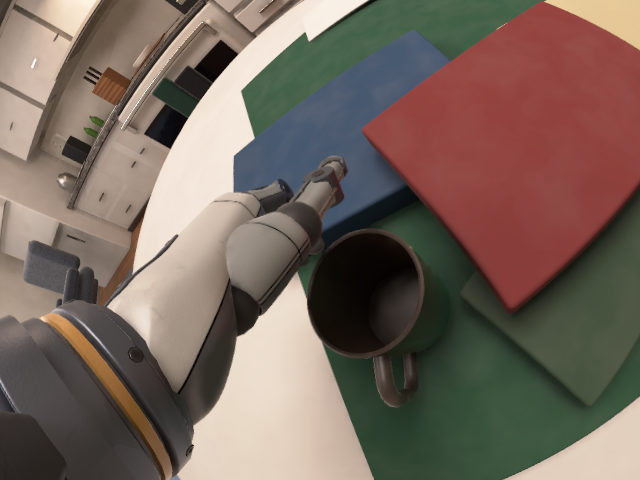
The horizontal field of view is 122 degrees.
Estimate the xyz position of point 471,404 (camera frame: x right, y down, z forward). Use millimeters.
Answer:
(120, 130, 192)

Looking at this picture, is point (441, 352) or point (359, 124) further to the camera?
point (359, 124)

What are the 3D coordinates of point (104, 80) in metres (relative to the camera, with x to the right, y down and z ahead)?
(-1.932, -1.430, 1.936)

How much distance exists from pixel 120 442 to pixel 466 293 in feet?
0.727

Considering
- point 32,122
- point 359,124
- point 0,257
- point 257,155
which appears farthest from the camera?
point 0,257

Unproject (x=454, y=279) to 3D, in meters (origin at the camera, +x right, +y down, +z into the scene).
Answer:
(0.115, 0.034, 0.238)

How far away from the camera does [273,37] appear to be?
68.1 cm

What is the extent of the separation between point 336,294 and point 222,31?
7.097ft

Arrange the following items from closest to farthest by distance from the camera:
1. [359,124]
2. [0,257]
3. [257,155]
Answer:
[359,124] → [257,155] → [0,257]

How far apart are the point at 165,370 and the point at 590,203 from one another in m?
0.229

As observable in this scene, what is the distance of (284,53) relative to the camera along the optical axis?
582mm

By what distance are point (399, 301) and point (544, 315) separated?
0.126 meters

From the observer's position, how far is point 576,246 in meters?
0.135

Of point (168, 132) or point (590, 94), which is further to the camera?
point (168, 132)

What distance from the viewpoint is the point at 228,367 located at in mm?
84

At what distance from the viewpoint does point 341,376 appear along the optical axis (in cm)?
26.9

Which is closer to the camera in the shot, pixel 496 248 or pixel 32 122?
pixel 496 248

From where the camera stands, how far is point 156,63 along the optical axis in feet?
5.877

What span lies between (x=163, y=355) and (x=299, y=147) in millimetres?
334

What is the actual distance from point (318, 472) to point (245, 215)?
0.282m

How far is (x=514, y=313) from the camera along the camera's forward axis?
6.99 inches

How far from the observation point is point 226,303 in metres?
0.086

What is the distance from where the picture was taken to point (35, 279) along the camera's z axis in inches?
83.68
